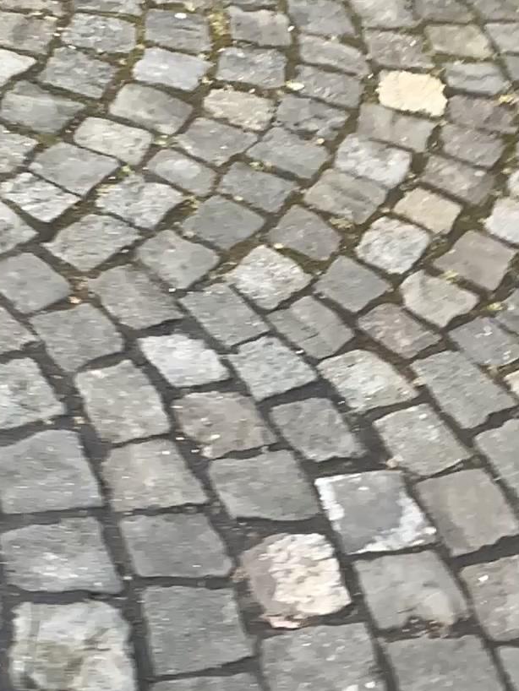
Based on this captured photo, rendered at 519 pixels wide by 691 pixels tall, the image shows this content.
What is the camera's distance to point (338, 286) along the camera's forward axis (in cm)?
158

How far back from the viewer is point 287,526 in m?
1.28

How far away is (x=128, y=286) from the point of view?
151cm

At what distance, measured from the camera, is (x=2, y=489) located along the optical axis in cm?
125

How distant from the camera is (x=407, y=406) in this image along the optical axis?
4.74 feet

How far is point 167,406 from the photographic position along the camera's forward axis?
137 cm

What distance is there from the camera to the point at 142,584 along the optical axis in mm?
1195
